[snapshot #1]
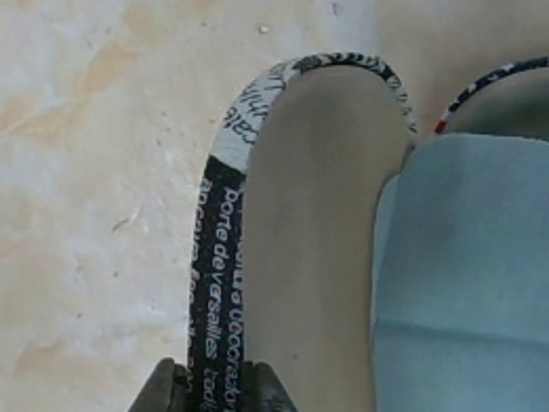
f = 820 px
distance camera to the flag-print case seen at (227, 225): 0.118 m.
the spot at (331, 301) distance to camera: 0.153 m.
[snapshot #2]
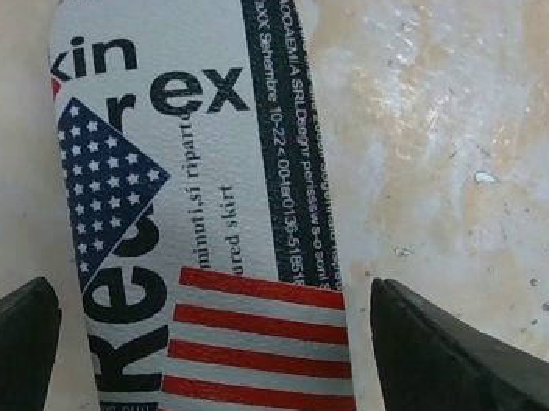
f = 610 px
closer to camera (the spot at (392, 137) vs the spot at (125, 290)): The spot at (125, 290).
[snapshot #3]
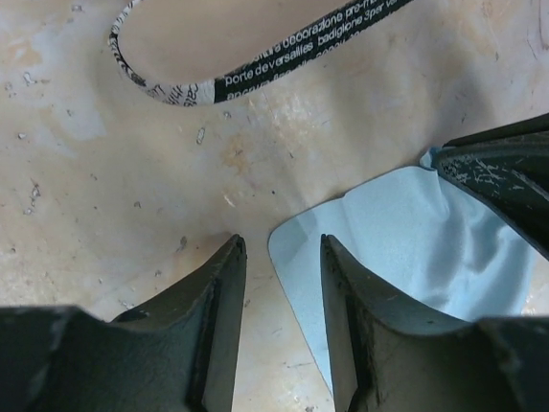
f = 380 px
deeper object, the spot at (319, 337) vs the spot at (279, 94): The spot at (319, 337).
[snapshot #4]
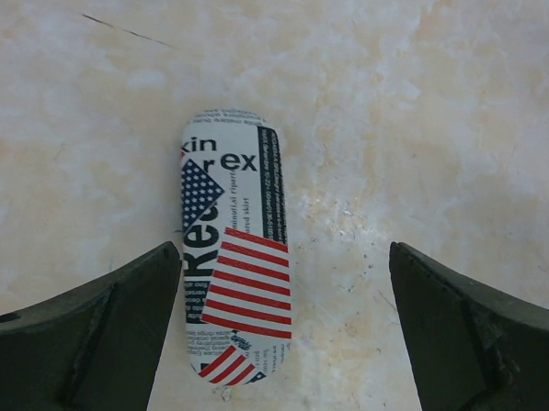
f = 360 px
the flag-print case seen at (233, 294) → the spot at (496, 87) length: 0.250 m.
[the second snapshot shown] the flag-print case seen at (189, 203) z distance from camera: 0.129 m.
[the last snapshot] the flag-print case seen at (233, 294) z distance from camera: 0.193 m.
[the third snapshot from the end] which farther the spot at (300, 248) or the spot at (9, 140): The spot at (9, 140).
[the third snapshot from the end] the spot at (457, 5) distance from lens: 0.171 m.
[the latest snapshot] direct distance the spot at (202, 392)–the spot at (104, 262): 0.100 m.
